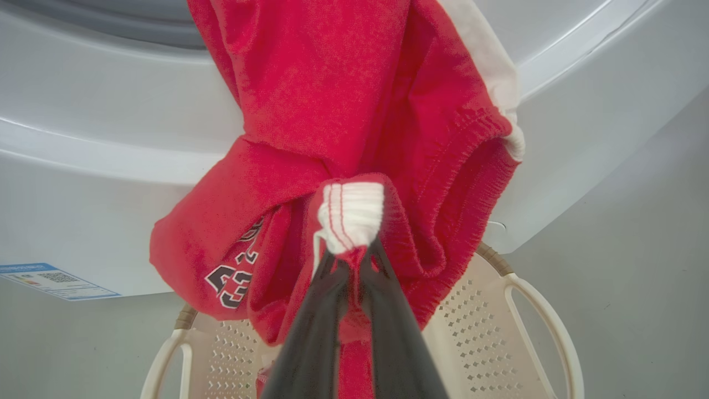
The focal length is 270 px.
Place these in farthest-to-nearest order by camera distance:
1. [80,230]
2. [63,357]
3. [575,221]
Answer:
1. [575,221]
2. [63,357]
3. [80,230]

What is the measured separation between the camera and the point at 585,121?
173mm

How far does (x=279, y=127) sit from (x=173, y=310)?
362 mm

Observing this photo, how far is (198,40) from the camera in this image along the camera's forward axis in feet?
0.392

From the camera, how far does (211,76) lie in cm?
13.5

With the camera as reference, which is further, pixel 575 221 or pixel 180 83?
pixel 575 221

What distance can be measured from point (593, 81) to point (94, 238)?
36.8 cm

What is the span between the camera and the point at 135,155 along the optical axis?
16.2cm

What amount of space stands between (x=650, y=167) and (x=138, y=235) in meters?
0.824

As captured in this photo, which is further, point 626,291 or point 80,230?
point 626,291

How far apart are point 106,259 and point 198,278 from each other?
199 millimetres

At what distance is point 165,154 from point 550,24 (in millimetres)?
226

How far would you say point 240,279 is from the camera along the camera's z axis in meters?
0.132

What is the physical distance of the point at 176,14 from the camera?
0.371 feet

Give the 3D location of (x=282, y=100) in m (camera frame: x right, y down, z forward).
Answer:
(-0.030, -0.037, 0.109)

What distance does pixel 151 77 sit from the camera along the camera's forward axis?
12.9 cm

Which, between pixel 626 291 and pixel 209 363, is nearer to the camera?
pixel 209 363

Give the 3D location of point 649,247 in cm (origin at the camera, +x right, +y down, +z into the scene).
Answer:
(46.9, 8.9, 40.8)

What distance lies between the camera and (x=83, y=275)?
0.900ft

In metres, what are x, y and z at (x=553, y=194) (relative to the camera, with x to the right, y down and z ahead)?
(0.189, 0.003, 0.255)

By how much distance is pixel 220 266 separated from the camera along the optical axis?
13.0 cm

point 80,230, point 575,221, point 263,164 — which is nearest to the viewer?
point 263,164

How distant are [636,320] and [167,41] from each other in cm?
56.7
